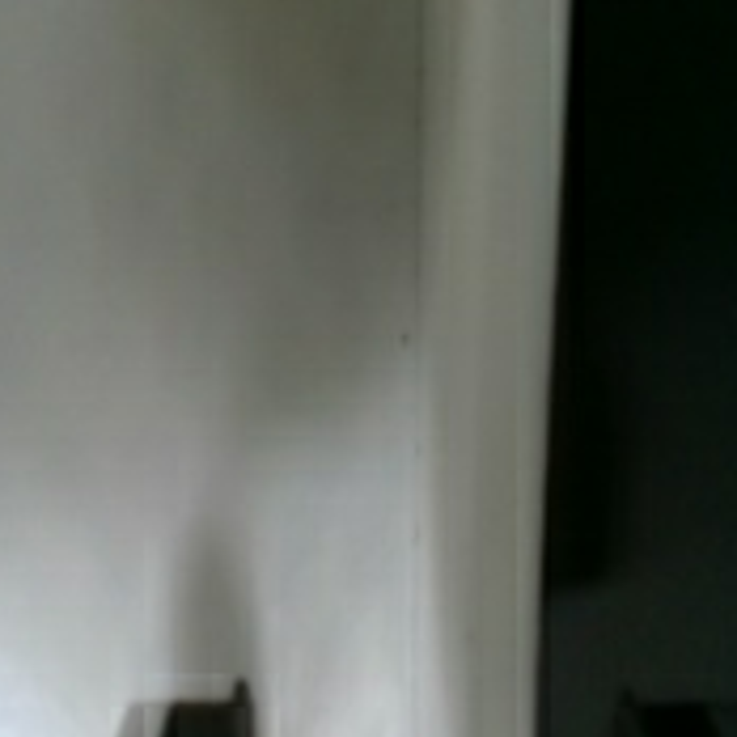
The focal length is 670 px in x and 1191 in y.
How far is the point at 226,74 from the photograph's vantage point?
0.08 metres

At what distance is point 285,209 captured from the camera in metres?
0.08

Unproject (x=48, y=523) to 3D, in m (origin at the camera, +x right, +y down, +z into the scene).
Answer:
(-0.040, 0.011, 0.084)

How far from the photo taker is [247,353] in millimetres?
83

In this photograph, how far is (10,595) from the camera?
0.09 metres

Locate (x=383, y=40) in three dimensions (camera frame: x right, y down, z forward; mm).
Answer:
(2, -21, 77)

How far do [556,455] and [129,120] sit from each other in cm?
5.4

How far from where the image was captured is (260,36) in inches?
3.01

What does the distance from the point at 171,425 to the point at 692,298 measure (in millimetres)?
69

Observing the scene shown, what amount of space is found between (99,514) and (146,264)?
19mm

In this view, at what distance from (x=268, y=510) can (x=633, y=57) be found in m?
0.06

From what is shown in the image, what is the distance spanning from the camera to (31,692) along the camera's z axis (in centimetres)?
8.8

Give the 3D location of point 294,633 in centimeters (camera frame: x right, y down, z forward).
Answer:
(-1.0, 1.9, 8.7)

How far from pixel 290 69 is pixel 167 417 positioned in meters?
0.03

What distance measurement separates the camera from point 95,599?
8.7 cm

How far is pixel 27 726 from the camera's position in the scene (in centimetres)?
8.9

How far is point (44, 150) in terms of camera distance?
76 millimetres
